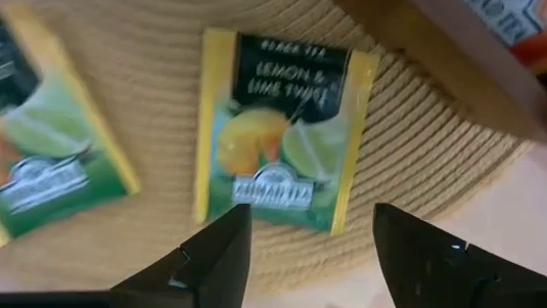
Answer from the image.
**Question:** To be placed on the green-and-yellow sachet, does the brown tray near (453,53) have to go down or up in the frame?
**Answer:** down

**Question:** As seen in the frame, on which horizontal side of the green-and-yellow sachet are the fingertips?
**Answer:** right

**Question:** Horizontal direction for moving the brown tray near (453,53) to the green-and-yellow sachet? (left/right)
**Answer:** left

